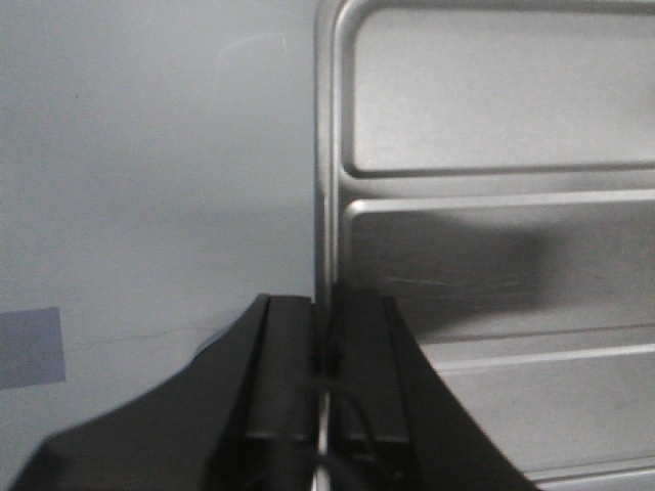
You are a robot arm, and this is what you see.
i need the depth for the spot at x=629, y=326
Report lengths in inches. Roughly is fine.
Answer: 6
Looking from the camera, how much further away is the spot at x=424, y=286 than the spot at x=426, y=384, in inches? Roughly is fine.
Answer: 2
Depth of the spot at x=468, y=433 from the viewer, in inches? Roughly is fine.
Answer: 3
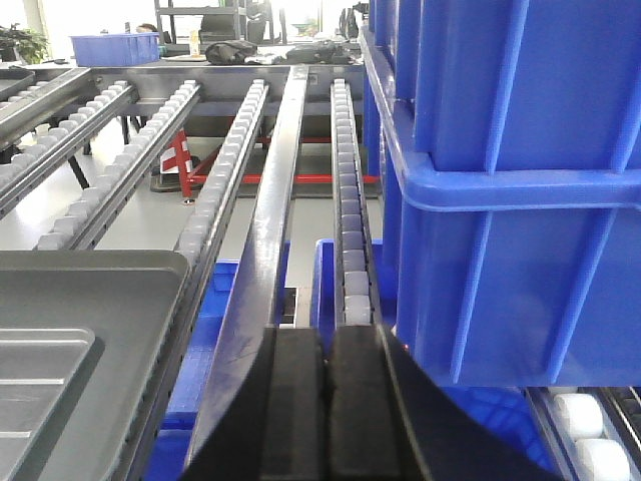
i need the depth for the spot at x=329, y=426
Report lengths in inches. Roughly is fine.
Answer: 3
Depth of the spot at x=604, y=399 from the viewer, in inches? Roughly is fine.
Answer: 17
